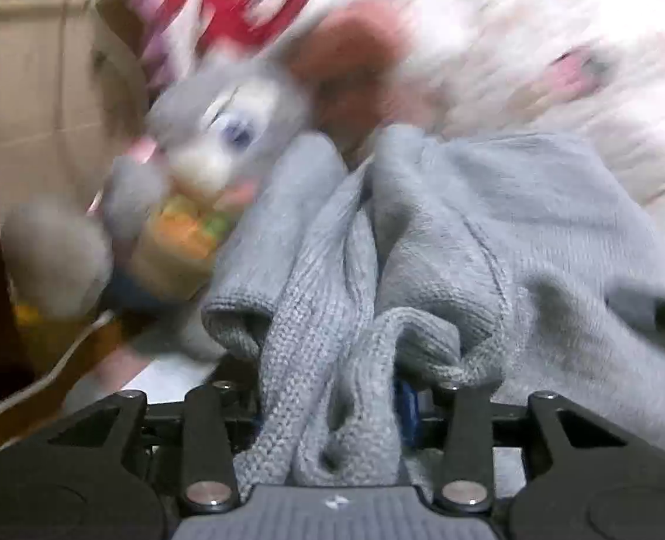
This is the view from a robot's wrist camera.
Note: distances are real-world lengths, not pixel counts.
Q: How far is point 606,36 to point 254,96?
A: around 0.408 m
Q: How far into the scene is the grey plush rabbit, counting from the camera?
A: around 0.427 m
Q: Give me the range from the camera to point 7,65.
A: around 0.363 m
